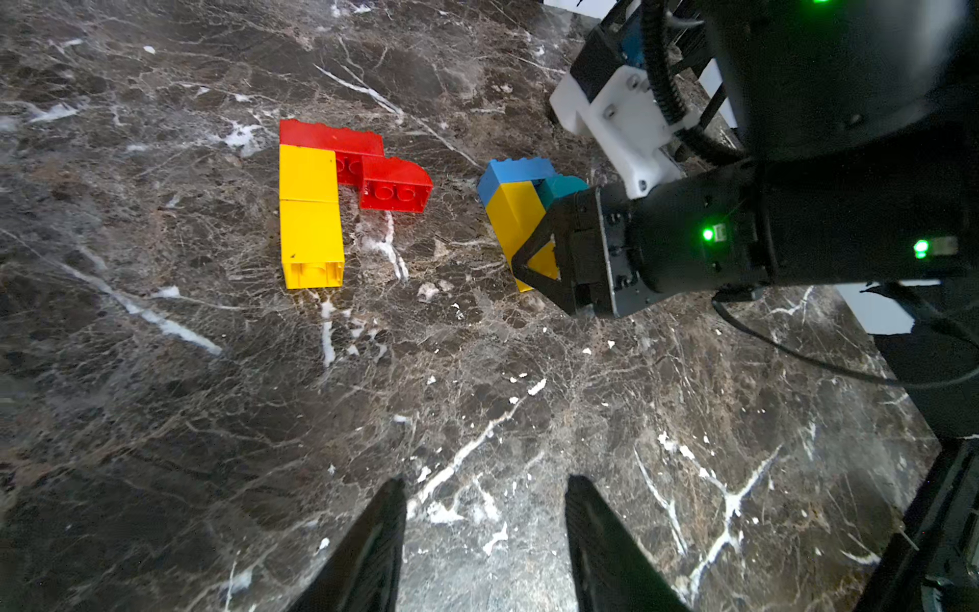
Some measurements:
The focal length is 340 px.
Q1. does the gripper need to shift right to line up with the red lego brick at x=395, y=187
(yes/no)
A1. No

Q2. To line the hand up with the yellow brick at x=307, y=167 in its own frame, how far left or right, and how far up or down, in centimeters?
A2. 10.6 centimeters to the left, 6.0 centimeters up

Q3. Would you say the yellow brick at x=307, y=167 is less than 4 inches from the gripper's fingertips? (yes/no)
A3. No

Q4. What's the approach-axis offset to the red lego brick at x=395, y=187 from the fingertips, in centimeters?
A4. About 18.8 centimeters

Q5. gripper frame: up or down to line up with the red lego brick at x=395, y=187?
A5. Up

